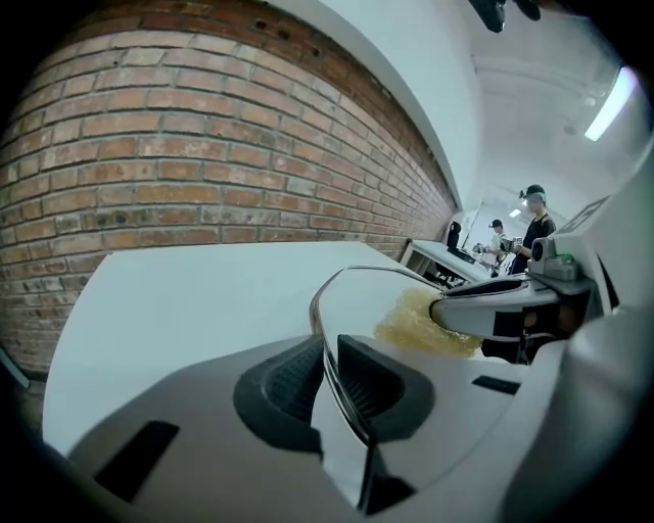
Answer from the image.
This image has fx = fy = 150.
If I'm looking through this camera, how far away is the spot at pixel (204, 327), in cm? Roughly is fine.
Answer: 16cm.
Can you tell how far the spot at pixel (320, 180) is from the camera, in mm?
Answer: About 522mm.
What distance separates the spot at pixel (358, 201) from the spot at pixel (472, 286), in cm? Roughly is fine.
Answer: Looks like 64cm.
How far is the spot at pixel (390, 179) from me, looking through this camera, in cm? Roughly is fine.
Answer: I'd say 76cm.
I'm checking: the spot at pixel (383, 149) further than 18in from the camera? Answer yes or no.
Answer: Yes
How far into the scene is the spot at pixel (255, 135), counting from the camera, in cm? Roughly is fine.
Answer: Close to 33cm.
